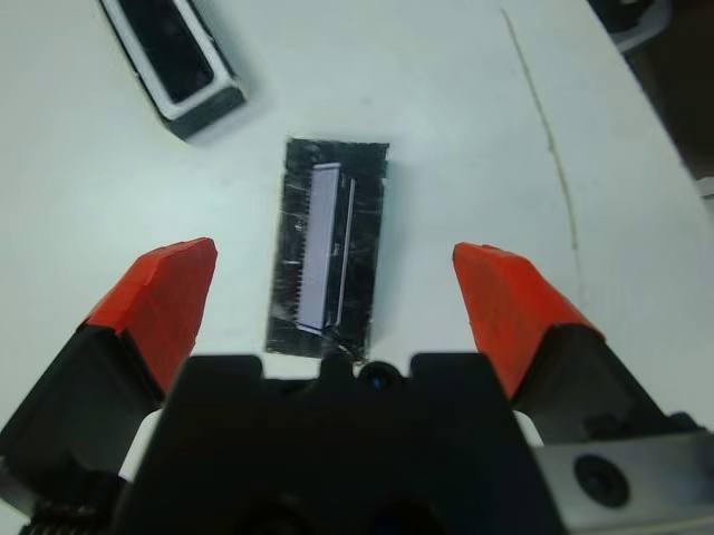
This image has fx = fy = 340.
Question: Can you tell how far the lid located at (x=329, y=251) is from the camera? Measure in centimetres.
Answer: 17.4 cm

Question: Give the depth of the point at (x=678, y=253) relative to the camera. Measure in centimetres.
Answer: 17.9 cm

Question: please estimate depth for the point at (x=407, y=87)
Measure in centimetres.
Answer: 19.3 cm

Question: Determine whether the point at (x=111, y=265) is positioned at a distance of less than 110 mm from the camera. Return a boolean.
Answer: false

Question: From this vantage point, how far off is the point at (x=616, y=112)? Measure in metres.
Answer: 0.181 m

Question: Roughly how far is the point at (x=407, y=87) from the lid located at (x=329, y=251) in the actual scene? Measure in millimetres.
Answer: 107 mm

